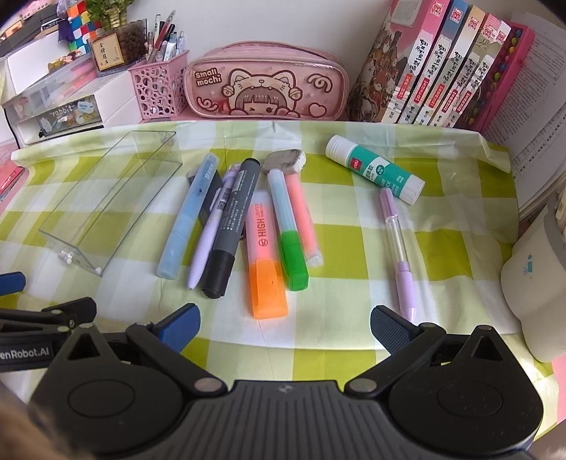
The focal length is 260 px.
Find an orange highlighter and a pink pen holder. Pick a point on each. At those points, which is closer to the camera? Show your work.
Orange highlighter: at (266, 274), depth ≈ 18.4 cm
Pink pen holder: at (158, 82), depth ≈ 30.9 cm
Depths: 18.4 < 30.9
Closer to the camera: orange highlighter
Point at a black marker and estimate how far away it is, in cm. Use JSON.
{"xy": [223, 254], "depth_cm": 18.7}
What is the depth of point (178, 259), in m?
0.194
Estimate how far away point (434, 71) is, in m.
0.190
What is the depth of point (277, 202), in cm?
21.9
